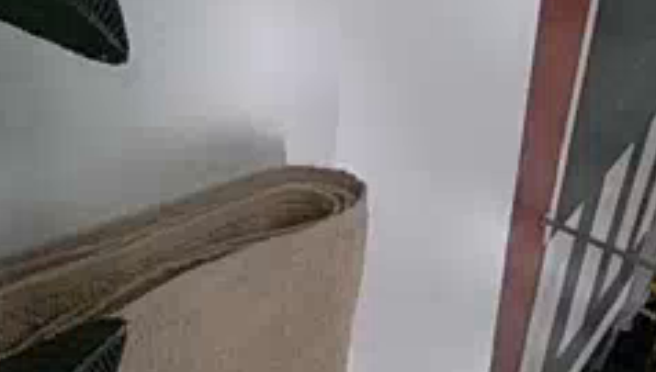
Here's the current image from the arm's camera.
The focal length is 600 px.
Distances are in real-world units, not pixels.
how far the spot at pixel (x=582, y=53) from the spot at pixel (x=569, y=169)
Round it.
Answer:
approx. 0.79 m
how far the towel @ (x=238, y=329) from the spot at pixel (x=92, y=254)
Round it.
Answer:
approx. 0.08 m
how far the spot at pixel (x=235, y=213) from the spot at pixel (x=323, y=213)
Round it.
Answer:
approx. 0.05 m
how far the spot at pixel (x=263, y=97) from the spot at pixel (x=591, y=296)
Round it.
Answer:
approx. 5.80 m
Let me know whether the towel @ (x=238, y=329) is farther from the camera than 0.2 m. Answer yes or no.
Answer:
yes
